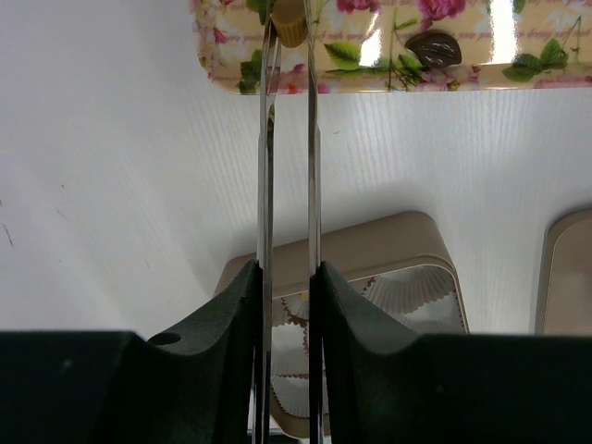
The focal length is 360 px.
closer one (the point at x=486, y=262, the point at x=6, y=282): the point at x=486, y=262
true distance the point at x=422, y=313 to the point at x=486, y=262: 3 in
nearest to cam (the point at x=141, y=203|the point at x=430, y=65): the point at x=430, y=65
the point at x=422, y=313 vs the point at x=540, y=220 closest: the point at x=540, y=220
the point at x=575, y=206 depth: 10 in
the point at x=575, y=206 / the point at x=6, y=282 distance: 20 in
